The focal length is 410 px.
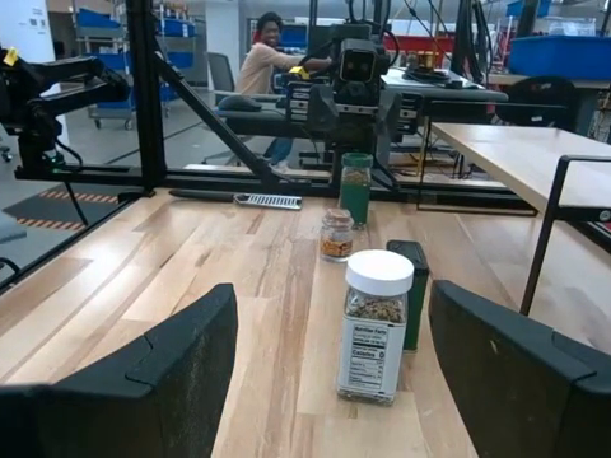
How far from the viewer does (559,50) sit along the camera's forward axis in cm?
226.0

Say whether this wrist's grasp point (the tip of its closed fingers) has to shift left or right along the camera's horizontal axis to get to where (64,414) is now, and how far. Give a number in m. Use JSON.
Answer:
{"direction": "left", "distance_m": 0.032}

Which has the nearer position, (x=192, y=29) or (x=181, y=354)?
(x=181, y=354)

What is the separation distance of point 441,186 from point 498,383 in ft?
2.49

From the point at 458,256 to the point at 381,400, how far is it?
0.30m

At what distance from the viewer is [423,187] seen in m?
0.77

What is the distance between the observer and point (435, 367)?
0.35 meters

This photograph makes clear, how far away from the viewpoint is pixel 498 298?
17.95 inches

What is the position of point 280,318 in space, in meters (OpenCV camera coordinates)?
(-0.024, 0.087, 0.404)

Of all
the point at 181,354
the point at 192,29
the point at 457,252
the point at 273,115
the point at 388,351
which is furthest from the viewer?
the point at 192,29

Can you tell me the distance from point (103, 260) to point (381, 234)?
1.221 ft

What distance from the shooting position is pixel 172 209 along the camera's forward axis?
66.7 cm

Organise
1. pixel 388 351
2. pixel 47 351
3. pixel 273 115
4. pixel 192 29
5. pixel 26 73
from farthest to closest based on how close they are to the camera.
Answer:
1. pixel 192 29
2. pixel 273 115
3. pixel 26 73
4. pixel 47 351
5. pixel 388 351

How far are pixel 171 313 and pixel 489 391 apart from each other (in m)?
0.37

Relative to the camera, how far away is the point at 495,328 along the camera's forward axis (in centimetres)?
7.8

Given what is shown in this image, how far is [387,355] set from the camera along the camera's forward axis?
0.29 metres

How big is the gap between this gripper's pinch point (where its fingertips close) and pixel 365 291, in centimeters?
16.4

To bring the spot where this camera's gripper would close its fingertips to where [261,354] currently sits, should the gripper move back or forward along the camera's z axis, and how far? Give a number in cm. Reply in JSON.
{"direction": "forward", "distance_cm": 24.6}

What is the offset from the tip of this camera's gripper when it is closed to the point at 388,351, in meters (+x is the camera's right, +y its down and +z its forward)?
(0.049, 0.066, 0.179)

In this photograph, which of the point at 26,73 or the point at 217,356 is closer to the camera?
the point at 217,356

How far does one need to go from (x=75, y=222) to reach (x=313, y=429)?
0.50m

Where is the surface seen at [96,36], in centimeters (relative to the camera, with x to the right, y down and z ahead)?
(-231.3, -213.0, 451.7)

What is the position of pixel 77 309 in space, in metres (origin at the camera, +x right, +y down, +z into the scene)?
(-0.225, 0.079, 0.402)

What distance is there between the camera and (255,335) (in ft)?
1.24

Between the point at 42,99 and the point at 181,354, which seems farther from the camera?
the point at 42,99

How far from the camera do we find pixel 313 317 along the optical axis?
40.8cm

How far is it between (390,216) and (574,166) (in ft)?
0.98
